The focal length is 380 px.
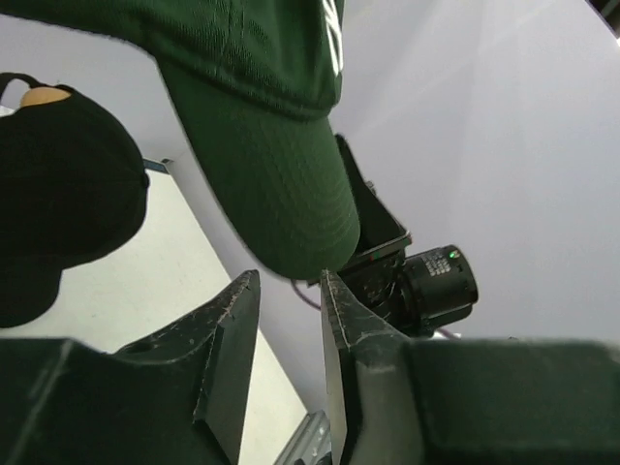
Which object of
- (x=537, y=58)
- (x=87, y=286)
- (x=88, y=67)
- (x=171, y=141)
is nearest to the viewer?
(x=87, y=286)

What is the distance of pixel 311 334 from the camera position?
2.998 feet

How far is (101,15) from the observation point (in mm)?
93

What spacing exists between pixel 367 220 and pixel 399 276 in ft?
0.33

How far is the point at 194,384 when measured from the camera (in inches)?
2.40

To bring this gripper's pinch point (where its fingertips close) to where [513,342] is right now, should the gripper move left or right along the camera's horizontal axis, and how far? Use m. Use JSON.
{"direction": "right", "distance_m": 0.025}

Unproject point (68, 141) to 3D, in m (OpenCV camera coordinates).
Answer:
(-0.199, -0.080, 0.319)

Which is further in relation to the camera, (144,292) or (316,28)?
(144,292)

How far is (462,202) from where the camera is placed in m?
0.80

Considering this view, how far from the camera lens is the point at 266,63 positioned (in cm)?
11.7

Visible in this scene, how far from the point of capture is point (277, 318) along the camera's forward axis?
0.94 m

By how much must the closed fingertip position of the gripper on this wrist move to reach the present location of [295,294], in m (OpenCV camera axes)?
(-0.011, 0.122, 0.768)

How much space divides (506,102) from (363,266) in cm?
69.5

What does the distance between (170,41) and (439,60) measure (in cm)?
85.5

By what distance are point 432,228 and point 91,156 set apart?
68.0cm

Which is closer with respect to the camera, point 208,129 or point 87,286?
point 208,129

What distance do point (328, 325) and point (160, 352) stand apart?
3.8 cm

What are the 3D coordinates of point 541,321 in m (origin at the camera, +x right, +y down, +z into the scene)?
(0.479, 0.171, 0.758)

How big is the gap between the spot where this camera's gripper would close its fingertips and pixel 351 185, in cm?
9.9

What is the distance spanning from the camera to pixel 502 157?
778 millimetres

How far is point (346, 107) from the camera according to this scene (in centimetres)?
88.2

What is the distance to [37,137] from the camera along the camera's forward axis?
1.003 ft

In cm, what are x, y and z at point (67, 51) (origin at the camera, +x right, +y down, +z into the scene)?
(-36.8, -28.9, 58.9)

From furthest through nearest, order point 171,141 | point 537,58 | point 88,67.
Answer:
point 171,141 → point 537,58 → point 88,67

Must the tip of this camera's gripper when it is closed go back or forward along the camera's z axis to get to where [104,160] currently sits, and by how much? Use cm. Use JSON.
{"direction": "forward", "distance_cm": 19.0}

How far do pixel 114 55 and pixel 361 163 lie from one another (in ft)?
1.73

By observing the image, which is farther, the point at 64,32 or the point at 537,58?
the point at 537,58
